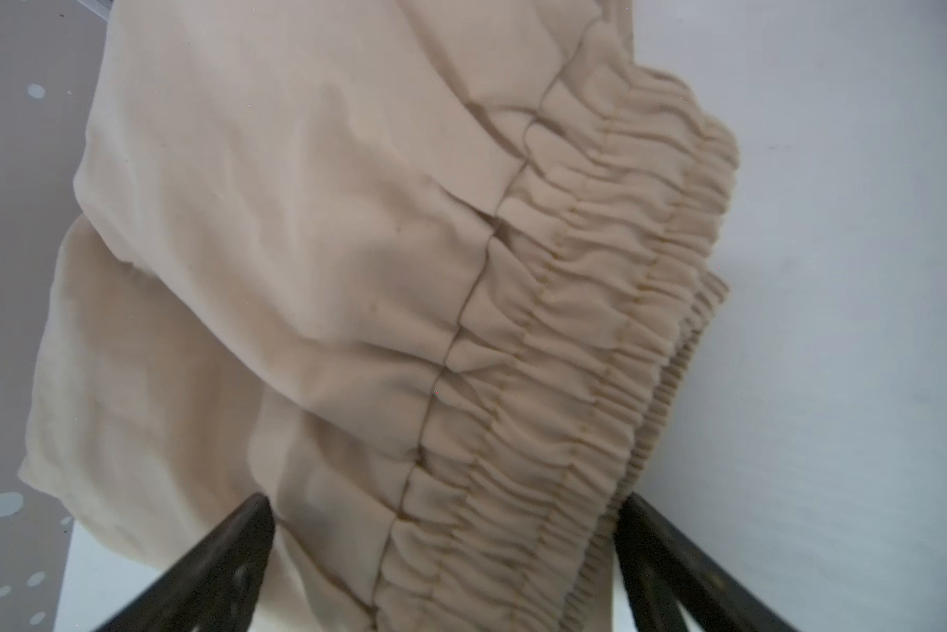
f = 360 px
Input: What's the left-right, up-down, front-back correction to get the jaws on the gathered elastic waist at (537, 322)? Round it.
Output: 0.02 meters right; 0.05 meters up; 0.01 meters forward
